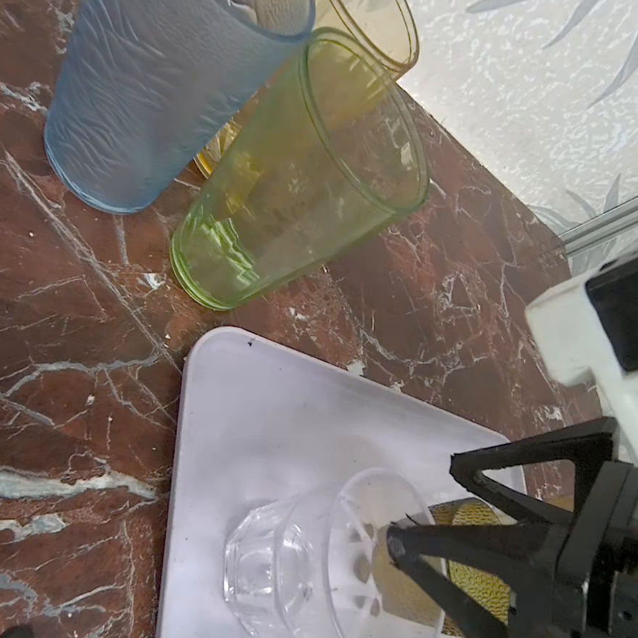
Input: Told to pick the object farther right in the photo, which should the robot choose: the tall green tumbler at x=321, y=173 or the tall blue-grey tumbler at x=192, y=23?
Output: The tall green tumbler
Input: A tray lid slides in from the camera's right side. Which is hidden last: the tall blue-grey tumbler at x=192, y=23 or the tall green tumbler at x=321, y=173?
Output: The tall blue-grey tumbler
